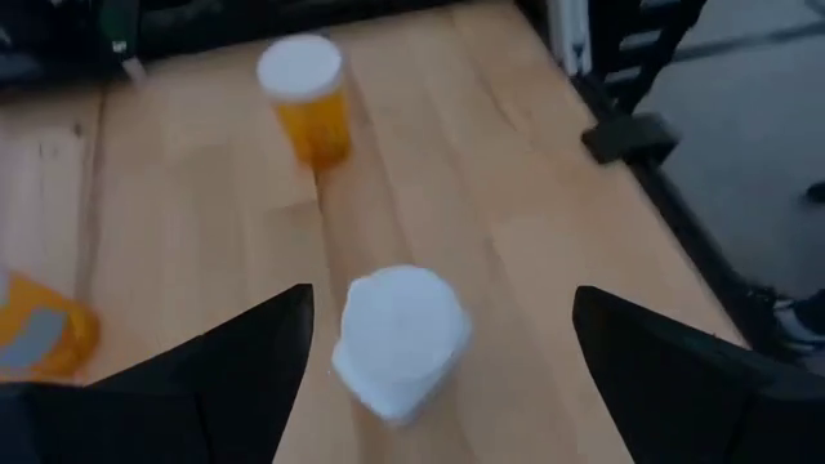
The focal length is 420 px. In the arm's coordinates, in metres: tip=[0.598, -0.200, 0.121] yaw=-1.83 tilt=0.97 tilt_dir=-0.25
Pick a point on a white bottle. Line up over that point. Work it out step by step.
White bottle: pixel (405, 322)
Where the gripper would land: (450, 340)
Error right in the picture ≈ -0.014 m
Error up in the picture ≈ 0.006 m
Picture right, in the arm's axes = (cos(yaw), sin(yaw)) = (cos(-1.83), sin(-1.83)) = (-0.256, -0.967)
Picture up, in the arm's axes = (-sin(yaw), cos(yaw)) = (0.967, -0.256)
Move = error right × picture right + error up × picture up = -0.014 × (-0.256, -0.967) + 0.006 × (0.967, -0.256) = (0.009, 0.012) m
Target = tip + move = (0.598, -0.200) + (0.009, 0.012) = (0.607, -0.188) m
Length of the move = √(0.009² + 0.012²) = 0.015 m
Lined up already (within 0.02 m)? 0.015 < 0.02, so yes
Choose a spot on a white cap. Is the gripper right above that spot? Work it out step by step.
White cap: pixel (302, 59)
Where the gripper would land: (450, 340)
Error right in the picture ≈ -0.070 m
Error up in the picture ≈ 0.156 m
Picture right, in the arm's axes = (cos(yaw), sin(yaw)) = (cos(-1.83), sin(-1.83)) = (-0.256, -0.967)
Picture up, in the arm's axes = (-sin(yaw), cos(yaw)) = (0.967, -0.256)
Move = error right × picture right + error up × picture up = -0.070 × (-0.256, -0.967) + 0.156 × (0.967, -0.256) = (0.169, 0.028) m
Target = tip + move = (0.598, -0.200) + (0.169, 0.028) = (0.767, -0.172) m
Length of the move = √(0.169² + 0.028²) = 0.171 m
Lined up (within 0.02 m)? 0.171 ≥ 0.02, so no
